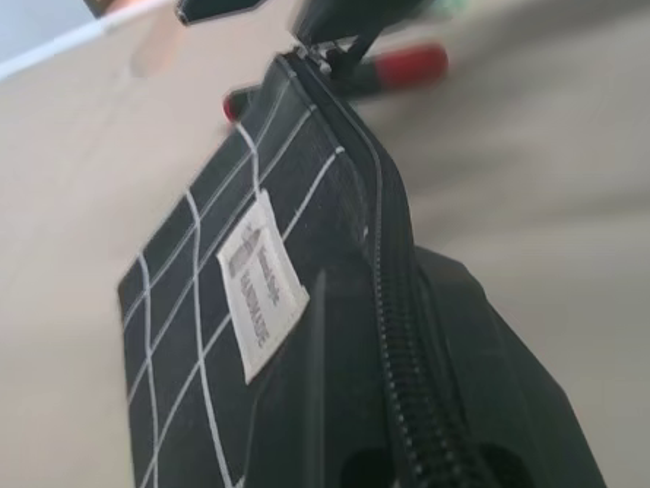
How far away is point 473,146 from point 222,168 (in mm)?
98

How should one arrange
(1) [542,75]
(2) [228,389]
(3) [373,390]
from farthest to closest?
(1) [542,75]
(2) [228,389]
(3) [373,390]

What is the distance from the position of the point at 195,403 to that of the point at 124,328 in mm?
96

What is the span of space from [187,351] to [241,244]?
0.04 meters

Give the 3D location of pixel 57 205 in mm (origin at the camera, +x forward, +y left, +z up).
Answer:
(385, 177, 26)

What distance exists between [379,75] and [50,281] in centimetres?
20.6

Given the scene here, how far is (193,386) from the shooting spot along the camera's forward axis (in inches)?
6.48

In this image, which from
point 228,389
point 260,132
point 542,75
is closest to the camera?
point 228,389

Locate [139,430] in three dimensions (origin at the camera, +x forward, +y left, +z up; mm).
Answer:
(198, 63, -63)

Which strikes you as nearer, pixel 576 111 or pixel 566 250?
pixel 566 250

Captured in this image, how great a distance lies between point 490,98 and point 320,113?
0.12 meters

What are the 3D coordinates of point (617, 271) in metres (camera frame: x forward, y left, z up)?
(0.162, -0.082, -0.007)

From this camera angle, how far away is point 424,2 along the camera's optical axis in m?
0.17

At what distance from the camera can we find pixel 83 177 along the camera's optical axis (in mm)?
401

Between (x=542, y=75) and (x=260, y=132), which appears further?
(x=542, y=75)

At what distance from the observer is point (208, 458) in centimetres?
14.6

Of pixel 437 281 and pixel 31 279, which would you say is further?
pixel 31 279

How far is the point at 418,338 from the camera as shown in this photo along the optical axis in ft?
0.21

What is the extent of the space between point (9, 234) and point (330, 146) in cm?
32.5

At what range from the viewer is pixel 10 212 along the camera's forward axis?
41.5cm

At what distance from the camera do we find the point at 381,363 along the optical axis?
0.211ft

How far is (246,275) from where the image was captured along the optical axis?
0.523ft

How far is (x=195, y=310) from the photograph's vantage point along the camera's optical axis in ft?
0.59
